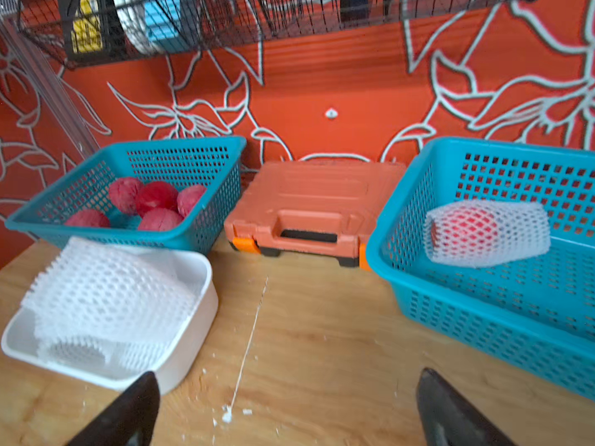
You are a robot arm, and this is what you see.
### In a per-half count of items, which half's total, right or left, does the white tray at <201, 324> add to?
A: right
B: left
B

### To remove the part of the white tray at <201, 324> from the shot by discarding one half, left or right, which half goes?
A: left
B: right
A

